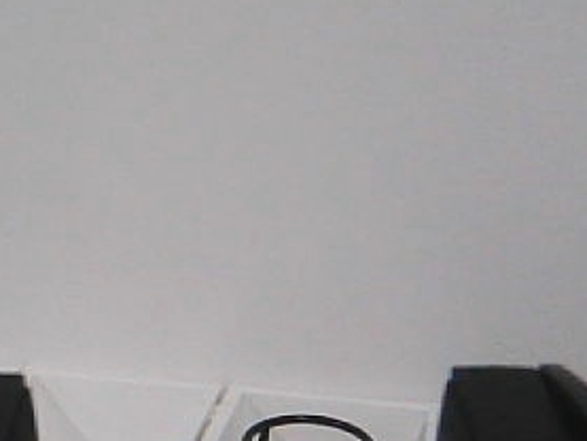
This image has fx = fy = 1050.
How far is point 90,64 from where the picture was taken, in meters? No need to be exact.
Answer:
0.74
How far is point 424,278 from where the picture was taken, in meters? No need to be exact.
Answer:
0.74
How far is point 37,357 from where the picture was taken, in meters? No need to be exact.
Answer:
0.80
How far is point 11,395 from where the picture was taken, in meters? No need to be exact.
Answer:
0.11
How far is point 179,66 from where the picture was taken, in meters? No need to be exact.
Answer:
0.73
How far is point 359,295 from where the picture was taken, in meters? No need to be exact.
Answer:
0.75
